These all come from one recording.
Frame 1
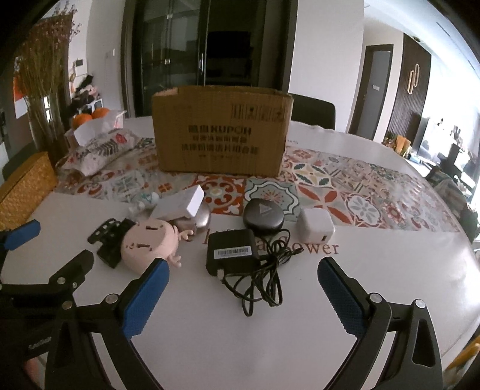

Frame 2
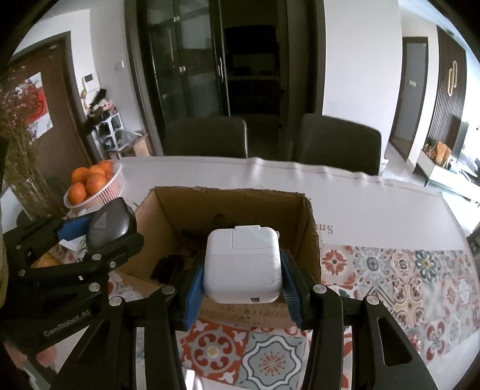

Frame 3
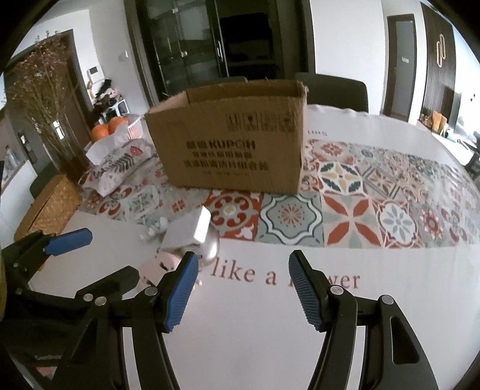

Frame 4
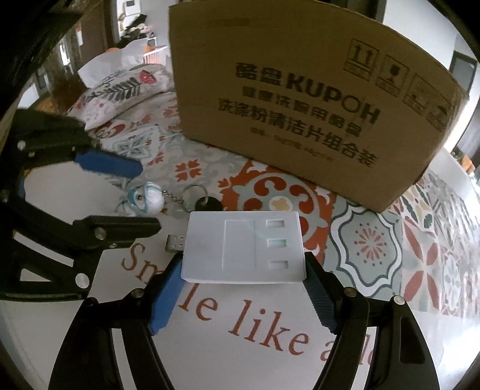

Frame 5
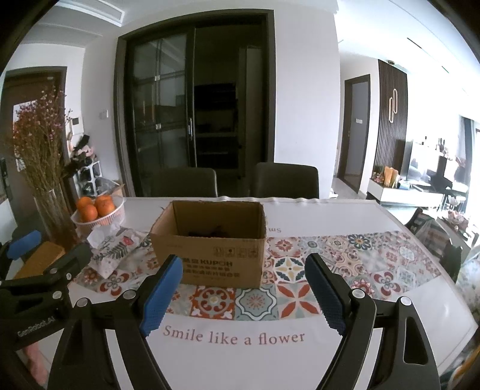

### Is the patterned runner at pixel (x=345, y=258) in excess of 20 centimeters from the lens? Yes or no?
yes

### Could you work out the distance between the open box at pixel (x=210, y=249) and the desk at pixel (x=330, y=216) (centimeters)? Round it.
54 centimeters

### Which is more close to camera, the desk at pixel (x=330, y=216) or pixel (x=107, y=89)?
the desk at pixel (x=330, y=216)

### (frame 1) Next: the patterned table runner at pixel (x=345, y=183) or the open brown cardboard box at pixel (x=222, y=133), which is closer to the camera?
the open brown cardboard box

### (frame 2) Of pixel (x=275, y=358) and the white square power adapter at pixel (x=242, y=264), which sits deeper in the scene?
pixel (x=275, y=358)

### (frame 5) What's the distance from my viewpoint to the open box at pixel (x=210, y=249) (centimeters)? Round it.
34 centimeters

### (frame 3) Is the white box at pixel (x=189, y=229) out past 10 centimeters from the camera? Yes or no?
yes

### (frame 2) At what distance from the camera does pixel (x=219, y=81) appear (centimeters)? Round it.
120 centimeters

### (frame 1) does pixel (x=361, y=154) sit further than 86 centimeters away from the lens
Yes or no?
no

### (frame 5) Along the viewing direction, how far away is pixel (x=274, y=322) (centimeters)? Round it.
32 centimeters

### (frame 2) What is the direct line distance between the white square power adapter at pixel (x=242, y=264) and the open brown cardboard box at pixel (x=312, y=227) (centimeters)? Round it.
13 centimeters

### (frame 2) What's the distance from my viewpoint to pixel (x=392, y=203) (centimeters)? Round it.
41 centimeters

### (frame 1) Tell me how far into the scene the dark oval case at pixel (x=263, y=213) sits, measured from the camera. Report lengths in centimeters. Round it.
23 centimeters

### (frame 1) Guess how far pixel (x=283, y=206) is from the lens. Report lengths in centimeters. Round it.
29 centimeters

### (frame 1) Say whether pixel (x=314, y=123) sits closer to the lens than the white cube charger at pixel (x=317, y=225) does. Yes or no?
no

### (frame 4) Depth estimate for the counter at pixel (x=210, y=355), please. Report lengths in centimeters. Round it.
9 centimeters

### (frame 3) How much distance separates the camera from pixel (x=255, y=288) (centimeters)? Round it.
19 centimeters

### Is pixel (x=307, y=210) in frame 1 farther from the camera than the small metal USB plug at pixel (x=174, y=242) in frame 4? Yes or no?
yes

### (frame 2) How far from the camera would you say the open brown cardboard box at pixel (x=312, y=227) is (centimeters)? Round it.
20 centimeters

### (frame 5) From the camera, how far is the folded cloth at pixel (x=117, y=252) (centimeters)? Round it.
42 centimeters

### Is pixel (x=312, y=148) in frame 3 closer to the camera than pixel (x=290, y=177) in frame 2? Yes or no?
yes

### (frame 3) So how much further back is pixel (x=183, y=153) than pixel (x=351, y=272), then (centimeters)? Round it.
8 centimeters

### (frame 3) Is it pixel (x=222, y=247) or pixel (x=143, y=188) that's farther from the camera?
pixel (x=143, y=188)

